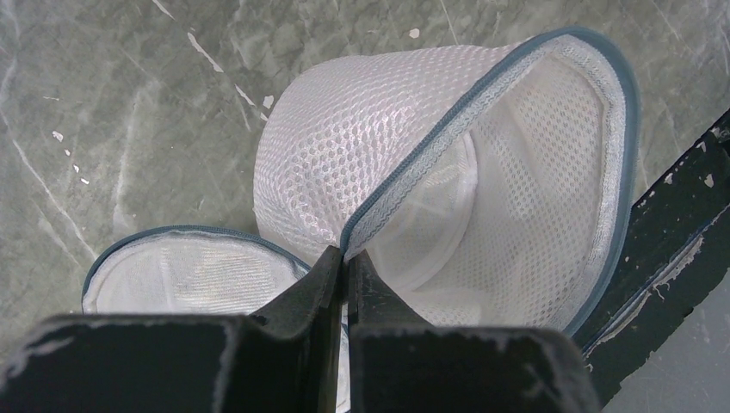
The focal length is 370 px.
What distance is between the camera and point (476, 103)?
0.121 meters

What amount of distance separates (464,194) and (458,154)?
2.7 cm

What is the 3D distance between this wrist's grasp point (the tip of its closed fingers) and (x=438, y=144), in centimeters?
5.7

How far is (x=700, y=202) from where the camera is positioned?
1.040ft

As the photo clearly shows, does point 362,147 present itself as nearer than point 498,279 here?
Yes

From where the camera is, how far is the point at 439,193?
247 mm

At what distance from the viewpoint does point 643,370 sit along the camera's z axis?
1.063ft

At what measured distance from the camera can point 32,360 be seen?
3.3 centimetres

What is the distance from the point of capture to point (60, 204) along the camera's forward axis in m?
0.230

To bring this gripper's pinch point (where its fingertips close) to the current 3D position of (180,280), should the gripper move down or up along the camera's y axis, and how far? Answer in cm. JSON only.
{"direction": "down", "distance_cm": 2.7}

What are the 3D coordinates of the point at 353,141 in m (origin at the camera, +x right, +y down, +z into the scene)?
(-0.004, -0.025, 0.141)

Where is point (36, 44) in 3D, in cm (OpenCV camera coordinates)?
(-19.4, -9.8, 21.8)

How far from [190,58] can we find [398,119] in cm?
16.9

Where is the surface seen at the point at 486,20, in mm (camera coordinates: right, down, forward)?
(89, -136, 267)

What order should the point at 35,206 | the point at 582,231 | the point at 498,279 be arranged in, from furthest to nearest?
1. the point at 35,206
2. the point at 498,279
3. the point at 582,231

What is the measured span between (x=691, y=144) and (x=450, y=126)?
1.036 ft

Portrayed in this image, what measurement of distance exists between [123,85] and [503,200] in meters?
0.241

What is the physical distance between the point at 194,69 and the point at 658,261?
39.5 cm

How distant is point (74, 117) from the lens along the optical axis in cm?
22.6

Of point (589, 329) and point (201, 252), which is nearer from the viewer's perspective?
point (201, 252)

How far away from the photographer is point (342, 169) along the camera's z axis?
141 millimetres

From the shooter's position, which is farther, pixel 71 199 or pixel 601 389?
pixel 601 389

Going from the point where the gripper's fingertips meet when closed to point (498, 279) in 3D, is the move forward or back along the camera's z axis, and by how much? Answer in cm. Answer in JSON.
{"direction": "forward", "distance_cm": 5.7}

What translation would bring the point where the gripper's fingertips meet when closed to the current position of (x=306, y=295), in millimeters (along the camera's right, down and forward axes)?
(-8, 4, -57)

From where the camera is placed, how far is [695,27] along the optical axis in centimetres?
30.0

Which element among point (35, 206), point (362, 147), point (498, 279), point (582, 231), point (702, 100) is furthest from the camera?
point (702, 100)

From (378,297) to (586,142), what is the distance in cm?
13.2
